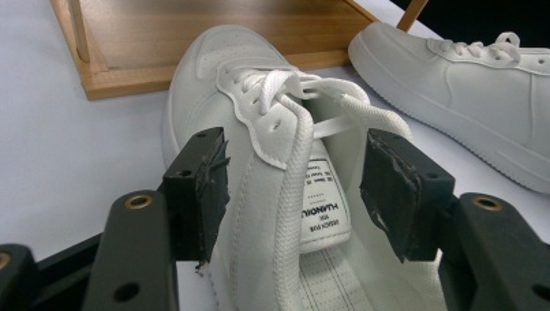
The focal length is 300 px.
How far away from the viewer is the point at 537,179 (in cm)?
30.4

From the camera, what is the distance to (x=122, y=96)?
232mm

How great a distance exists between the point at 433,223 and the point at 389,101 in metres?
0.288

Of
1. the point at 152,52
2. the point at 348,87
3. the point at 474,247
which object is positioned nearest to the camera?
the point at 474,247

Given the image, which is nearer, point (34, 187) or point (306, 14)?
point (34, 187)

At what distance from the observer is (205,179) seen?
0.082 m

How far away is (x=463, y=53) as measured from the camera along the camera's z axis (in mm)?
307

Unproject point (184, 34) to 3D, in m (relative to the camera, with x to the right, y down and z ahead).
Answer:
(-0.094, -0.126, 0.309)

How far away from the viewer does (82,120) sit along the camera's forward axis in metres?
0.207

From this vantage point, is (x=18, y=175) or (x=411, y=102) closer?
(x=18, y=175)

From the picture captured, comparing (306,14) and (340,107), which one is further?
(306,14)

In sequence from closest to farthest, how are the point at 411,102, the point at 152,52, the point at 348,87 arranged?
the point at 348,87
the point at 152,52
the point at 411,102

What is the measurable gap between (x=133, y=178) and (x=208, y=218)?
0.129 metres

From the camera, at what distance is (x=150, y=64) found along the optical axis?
260 millimetres

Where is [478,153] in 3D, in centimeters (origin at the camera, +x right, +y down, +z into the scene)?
(22.6, -0.2, 32.5)

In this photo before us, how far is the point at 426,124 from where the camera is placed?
34.1 centimetres

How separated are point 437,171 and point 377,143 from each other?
23mm

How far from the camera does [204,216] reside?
0.080 metres

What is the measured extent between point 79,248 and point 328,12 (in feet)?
1.622

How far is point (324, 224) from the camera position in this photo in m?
0.145

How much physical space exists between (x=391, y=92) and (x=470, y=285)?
0.301 m

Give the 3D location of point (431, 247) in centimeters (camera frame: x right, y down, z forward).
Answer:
(4.3, 2.5, 8.0)

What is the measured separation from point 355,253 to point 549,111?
0.266 meters
